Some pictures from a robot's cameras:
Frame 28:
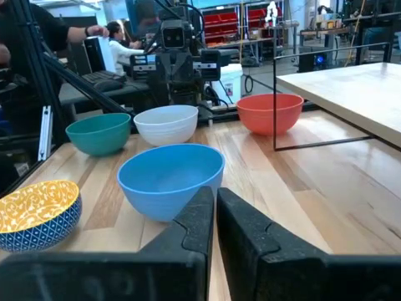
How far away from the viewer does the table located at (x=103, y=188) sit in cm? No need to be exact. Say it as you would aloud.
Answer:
Forty-eight centimetres.
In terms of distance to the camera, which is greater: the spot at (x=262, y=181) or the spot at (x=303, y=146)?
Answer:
The spot at (x=303, y=146).
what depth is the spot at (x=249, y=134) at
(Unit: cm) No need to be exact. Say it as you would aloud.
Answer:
Sixty-five centimetres.
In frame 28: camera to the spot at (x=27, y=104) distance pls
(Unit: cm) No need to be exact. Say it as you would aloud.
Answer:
Seventy-seven centimetres.
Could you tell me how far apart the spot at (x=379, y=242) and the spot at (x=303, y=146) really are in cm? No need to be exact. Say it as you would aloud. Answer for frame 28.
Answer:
Twenty-seven centimetres.
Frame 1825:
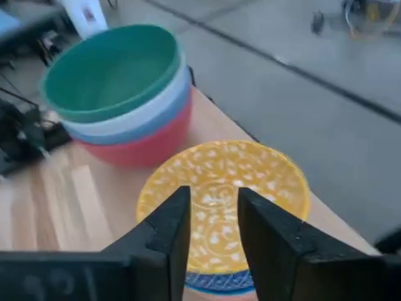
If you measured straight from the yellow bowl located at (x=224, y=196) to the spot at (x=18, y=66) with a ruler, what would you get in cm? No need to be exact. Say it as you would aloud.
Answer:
Three hundred forty-five centimetres.
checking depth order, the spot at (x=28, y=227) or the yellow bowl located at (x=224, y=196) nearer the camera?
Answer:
The yellow bowl located at (x=224, y=196).
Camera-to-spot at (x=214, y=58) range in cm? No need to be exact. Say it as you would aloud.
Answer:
Two hundred forty-one centimetres.
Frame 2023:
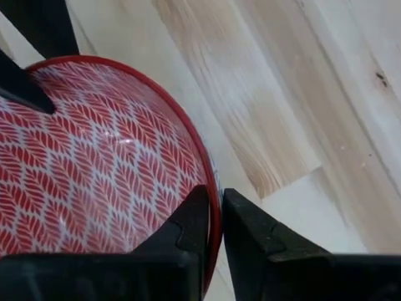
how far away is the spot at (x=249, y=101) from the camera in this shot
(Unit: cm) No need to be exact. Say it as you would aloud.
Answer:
Seventeen centimetres.
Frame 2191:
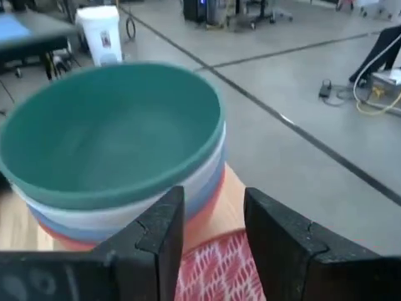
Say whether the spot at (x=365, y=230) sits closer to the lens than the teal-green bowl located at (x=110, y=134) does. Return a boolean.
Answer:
False
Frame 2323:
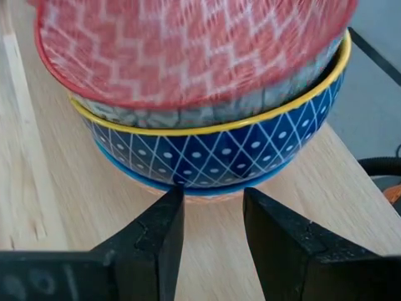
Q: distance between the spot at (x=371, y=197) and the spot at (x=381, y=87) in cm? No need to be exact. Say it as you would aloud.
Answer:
One hundred fifty-eight centimetres.
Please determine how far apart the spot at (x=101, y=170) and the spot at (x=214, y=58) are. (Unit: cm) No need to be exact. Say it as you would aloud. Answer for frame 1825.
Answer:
Two hundred six centimetres.
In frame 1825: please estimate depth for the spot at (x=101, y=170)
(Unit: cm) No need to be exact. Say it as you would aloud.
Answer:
Fifty-six centimetres.
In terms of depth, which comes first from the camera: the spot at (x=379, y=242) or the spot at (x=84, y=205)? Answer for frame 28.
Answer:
The spot at (x=379, y=242).
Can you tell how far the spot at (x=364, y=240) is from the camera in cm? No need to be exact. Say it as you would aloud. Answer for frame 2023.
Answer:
Seventeen centimetres.
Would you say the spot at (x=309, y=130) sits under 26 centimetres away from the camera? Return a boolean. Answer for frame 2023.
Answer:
True
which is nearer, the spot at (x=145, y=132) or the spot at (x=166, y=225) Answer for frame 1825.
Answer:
The spot at (x=166, y=225).
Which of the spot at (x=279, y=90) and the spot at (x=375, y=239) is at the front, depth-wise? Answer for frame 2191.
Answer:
The spot at (x=375, y=239).
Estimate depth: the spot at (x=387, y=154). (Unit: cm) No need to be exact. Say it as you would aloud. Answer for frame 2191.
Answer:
One hundred eighty-five centimetres.
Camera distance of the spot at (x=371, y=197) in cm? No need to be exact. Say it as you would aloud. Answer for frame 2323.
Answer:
Eighteen centimetres.
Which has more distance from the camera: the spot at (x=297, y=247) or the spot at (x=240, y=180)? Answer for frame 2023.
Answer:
The spot at (x=240, y=180).
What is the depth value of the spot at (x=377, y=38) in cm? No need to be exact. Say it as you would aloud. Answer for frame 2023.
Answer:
Seventeen centimetres.
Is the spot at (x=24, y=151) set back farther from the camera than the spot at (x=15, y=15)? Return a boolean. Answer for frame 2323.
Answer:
True
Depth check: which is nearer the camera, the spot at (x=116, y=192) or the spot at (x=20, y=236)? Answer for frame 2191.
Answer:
The spot at (x=116, y=192).
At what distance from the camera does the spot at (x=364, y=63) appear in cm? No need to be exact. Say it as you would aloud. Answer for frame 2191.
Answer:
Two hundred sixty-one centimetres.
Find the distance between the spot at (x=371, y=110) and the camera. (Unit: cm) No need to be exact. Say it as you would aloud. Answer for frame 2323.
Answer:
One hundred thirty-nine centimetres.
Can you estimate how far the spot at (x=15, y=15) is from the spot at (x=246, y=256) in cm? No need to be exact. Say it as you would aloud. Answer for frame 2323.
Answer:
Twenty-nine centimetres.
